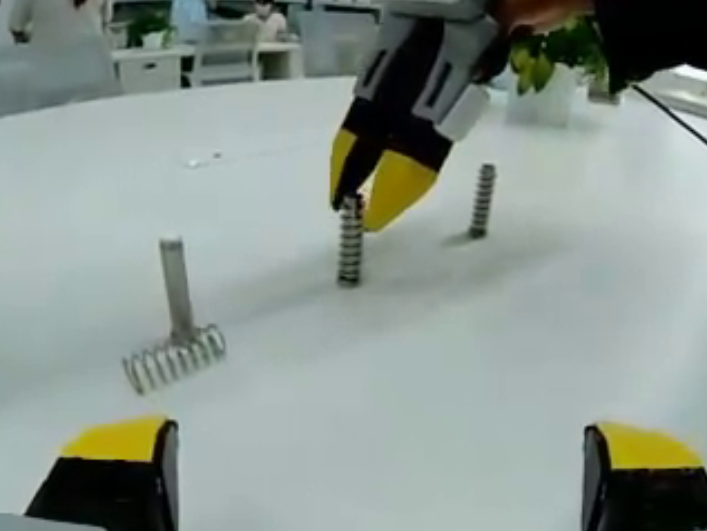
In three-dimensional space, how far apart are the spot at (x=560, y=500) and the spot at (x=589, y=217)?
A string stretched from the spot at (x=560, y=500) to the spot at (x=589, y=217) would measure 0.332 metres.
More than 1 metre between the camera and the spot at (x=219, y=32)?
yes
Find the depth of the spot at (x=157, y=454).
The scene depth at the spot at (x=157, y=454) is 0.094 metres.
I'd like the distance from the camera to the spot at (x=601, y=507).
From the viewpoint of this photo, the spot at (x=601, y=507) is 0.083 metres away.
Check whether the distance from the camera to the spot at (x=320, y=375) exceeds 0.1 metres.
yes
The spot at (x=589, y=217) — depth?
The range from the camera to the spot at (x=589, y=217) is 0.416 metres.
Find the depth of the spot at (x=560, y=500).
The camera's distance to the spot at (x=560, y=500) comes out to 0.154 metres.
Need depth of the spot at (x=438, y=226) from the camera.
Along the camera's viewing axis, the spot at (x=438, y=226) is 0.383 metres out.
